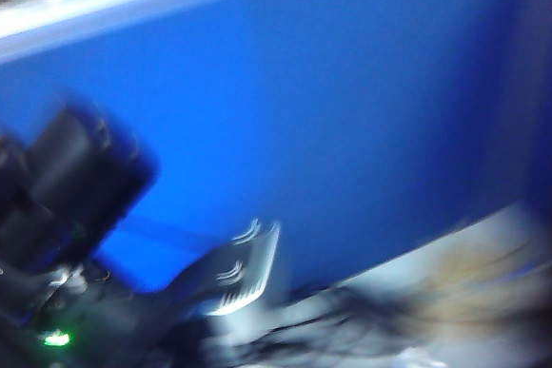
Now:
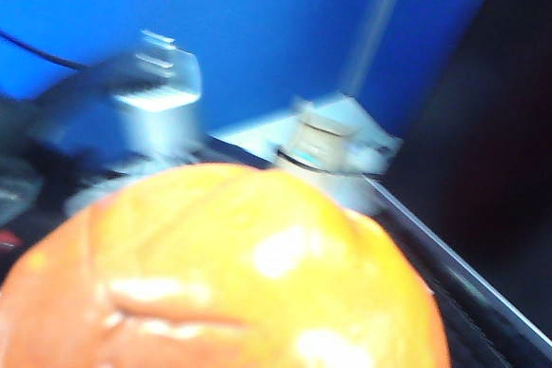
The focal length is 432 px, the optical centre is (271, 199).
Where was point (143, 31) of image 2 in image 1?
[262, 205]
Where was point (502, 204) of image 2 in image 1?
out of view
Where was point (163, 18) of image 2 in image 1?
[277, 192]
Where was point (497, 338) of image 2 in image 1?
out of view
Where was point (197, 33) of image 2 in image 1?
[308, 197]
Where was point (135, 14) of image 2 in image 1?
[254, 194]
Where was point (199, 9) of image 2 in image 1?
[307, 179]
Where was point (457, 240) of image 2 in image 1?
out of view
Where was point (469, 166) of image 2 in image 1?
out of view
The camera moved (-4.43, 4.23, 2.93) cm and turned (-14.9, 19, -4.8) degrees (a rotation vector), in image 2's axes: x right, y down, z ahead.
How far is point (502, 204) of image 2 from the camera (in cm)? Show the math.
Match in image 1: out of view, so can't triangulate
Estimated depth ≈ 35.2 cm
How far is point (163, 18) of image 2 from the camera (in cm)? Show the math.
Match in image 1: (277, 192)
Lens distortion: small
With the camera's turn undone = (277, 192) rotated by (14.9, -19, 4.8) degrees = (131, 66)
Parallax in y = 66 - 18 = 48 px
Pixels from centre = 66 - 199 = -133 px
Depth = (focal length · move down - pixels from centre · move ahead) / parallax = (432 · 4.23 - (-133) · 2.93) / 48 = (1827.36 - (-389.69)) / 48 = 2217.05 / 48 = 46.2 cm
